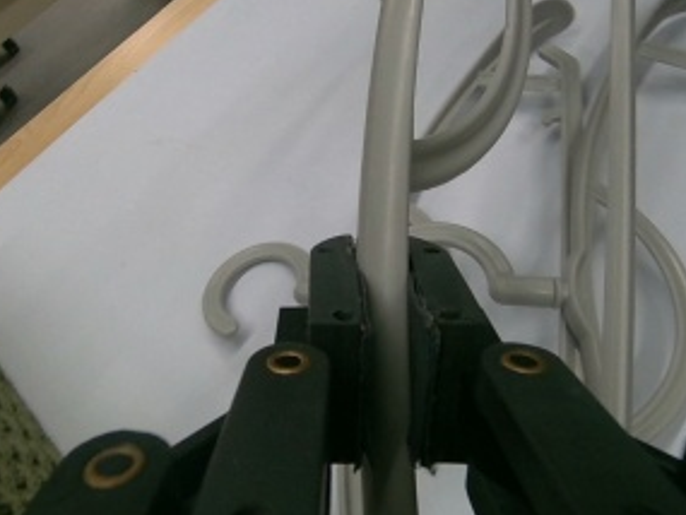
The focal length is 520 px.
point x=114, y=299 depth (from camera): 309 millimetres.
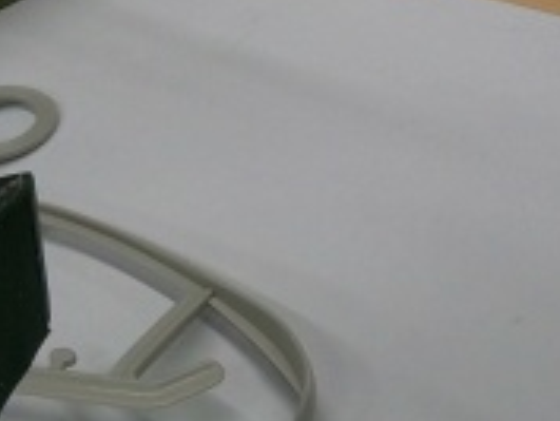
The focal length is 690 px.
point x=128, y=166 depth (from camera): 353 millimetres.
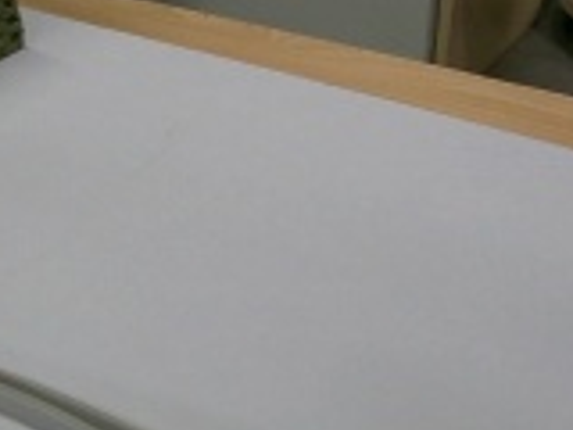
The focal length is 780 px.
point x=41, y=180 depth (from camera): 418 millimetres.
